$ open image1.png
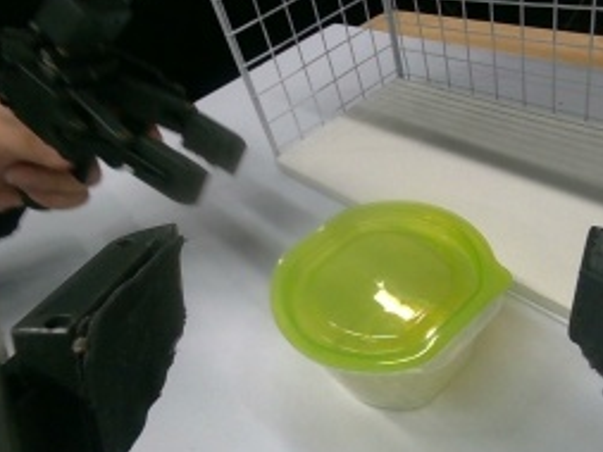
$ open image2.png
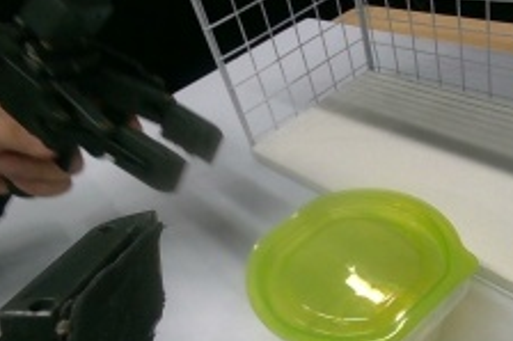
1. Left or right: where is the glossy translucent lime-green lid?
right
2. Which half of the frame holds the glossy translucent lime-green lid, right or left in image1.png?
right
